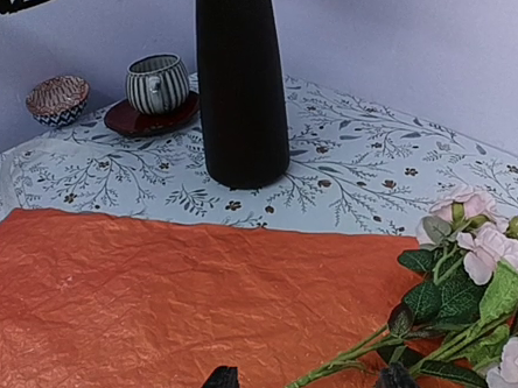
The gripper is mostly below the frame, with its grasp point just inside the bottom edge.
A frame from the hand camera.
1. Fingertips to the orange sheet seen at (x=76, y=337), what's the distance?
26.5 centimeters
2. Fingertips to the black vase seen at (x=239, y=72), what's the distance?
31.8 centimeters
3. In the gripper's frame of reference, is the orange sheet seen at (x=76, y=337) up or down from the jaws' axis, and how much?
down 14.3 centimeters
